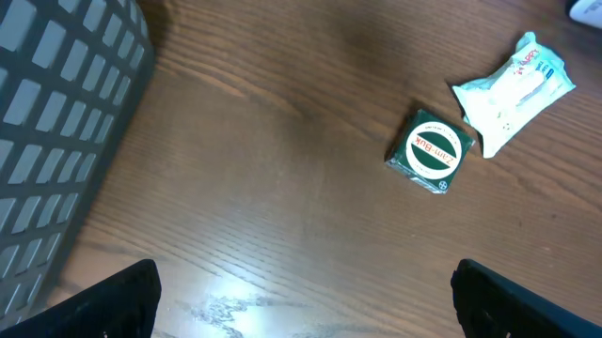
* **3D dist the point at x=376, y=142 to the point at x=87, y=187 (millimetres):** 284
* **farther target (the point at x=4, y=215, the point at x=376, y=142):** point at x=376, y=142
* **farther from camera (the point at x=452, y=98 vs the point at x=87, y=187):** point at x=452, y=98
* **the point at x=280, y=192 z-depth (millimetres):** 313
* **distant one of the point at x=367, y=191, the point at x=6, y=149:** point at x=367, y=191
* **the point at x=4, y=215–the point at x=6, y=149 distance (millimetres):** 46
